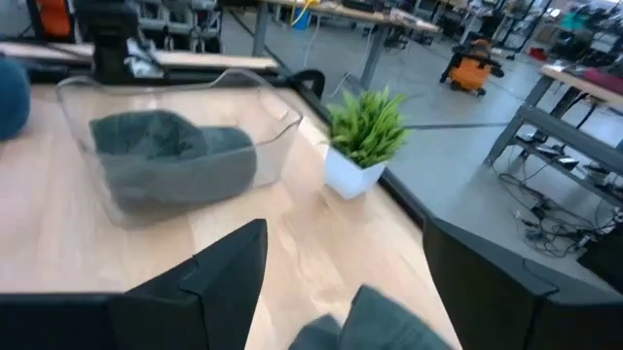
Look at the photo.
fingertip advance needed to reach the green potted plant: 31 cm
sideways move to the green potted plant: right: 6 cm
